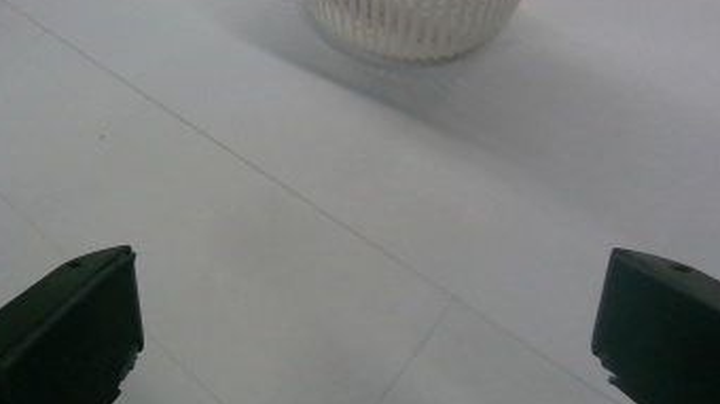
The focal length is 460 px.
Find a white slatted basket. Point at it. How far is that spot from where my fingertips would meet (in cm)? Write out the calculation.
Where the fingertips would meet: pixel (359, 265), depth ≈ 11.2 cm
White slatted basket: pixel (418, 22), depth ≈ 22.4 cm
Forward = object depth - fingertip depth = 22.4 - 11.2 = 11.2 cm
Right of the fingertips ≈ 3.8 cm
Down from the fingertips ≈ -11.3 cm
Total distance = √(forward² + right² + down²) = √(11.2² + 3.8² + (-11.3)²) = 16.4 cm
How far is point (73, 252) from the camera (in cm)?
22.2
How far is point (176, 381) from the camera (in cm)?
19.0
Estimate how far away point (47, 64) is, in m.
0.284
